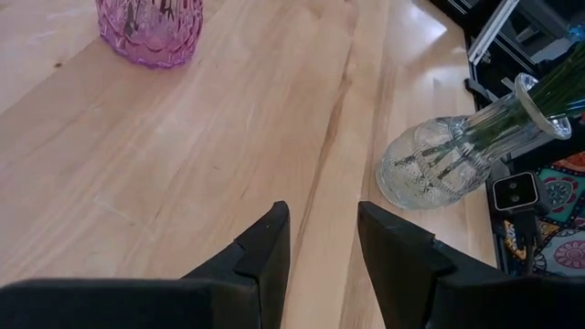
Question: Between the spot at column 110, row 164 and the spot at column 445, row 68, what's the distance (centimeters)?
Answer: About 47.9 cm apart.

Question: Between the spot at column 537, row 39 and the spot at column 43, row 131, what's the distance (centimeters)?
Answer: About 279.1 cm apart.

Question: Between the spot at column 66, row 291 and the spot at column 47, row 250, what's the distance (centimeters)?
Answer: About 14.7 cm apart.

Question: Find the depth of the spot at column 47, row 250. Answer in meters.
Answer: The spot at column 47, row 250 sits about 0.144 m away.

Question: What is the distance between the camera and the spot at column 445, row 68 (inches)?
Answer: Roughly 18.3 in from the viewpoint.

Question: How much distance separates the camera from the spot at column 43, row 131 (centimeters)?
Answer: Depth: 16.5 cm.

